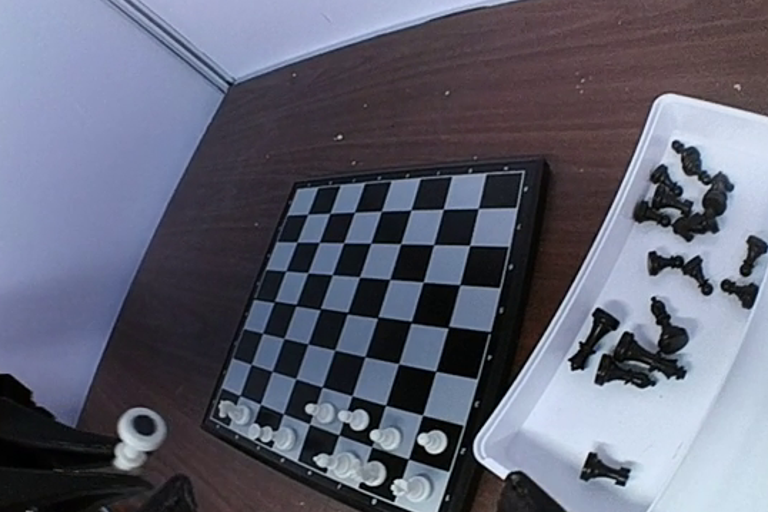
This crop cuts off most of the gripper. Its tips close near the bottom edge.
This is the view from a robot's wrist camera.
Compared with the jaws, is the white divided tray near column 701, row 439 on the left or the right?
right

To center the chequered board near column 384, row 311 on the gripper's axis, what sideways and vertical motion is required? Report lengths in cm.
right: 3.2 centimeters, then down: 11.0 centimeters

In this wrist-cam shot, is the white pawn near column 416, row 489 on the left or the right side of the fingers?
right

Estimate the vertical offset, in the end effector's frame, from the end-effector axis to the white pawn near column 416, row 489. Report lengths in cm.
down: 16.7 centimeters

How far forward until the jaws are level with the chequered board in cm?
~25.8 centimeters

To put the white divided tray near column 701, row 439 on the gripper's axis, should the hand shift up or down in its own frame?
down

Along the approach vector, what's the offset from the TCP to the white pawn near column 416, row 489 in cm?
~13.0 centimeters

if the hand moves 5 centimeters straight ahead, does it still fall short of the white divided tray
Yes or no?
yes

